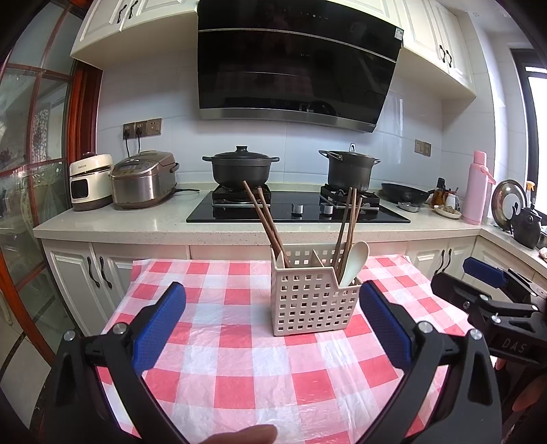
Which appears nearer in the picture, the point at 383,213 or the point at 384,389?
the point at 384,389

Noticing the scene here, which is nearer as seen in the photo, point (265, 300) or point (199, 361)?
point (199, 361)

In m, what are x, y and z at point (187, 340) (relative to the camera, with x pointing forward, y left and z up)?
(0.309, 0.149, -0.201)

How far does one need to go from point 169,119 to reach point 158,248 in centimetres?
76.6

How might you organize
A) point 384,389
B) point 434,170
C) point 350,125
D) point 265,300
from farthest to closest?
point 434,170
point 350,125
point 265,300
point 384,389

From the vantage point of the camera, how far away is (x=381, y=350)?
28.8 centimetres

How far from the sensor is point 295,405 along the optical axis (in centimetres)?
20.7

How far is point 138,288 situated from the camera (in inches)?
16.57

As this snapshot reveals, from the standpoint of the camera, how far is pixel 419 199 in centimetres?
93.3

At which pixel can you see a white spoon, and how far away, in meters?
[356,263], 0.340 meters

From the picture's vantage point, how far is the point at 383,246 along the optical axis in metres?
0.63

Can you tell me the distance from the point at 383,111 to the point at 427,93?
51.7cm

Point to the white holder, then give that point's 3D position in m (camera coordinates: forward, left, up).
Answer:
(309, 302), at (0.311, -0.058, -0.122)

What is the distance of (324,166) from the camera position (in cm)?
111.9

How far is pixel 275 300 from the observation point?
306 millimetres

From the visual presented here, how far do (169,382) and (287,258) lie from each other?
0.28 metres

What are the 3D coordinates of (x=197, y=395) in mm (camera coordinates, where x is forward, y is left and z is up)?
(210, 106, -239)

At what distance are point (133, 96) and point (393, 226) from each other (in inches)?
55.98

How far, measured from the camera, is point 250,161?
0.71 meters
